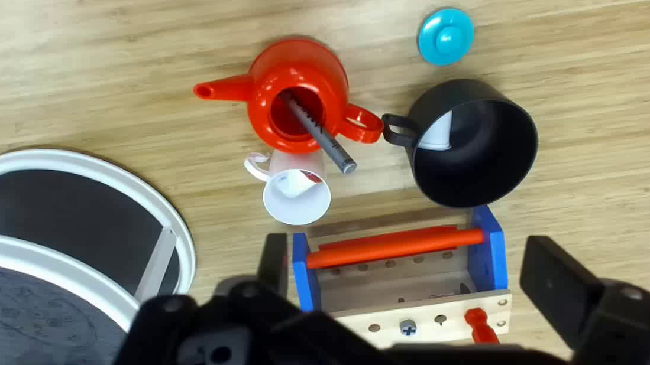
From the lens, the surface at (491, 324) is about 535 mm away.
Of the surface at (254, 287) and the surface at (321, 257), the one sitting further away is the surface at (321, 257).
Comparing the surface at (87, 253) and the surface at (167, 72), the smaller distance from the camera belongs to the surface at (167, 72).
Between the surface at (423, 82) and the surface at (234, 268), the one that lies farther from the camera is the surface at (234, 268).
